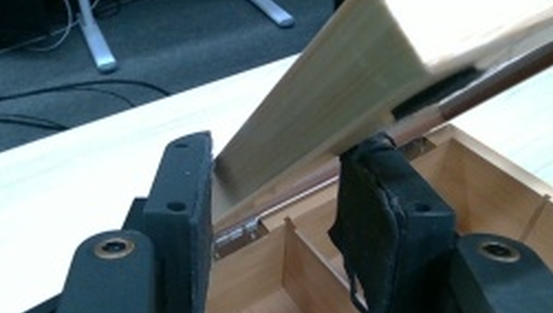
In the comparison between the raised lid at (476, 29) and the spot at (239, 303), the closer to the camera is the raised lid at (476, 29).
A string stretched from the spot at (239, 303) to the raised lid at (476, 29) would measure 271 millimeters.
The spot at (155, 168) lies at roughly 420 millimeters from the camera.
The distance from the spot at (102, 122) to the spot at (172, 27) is 1688 millimeters.
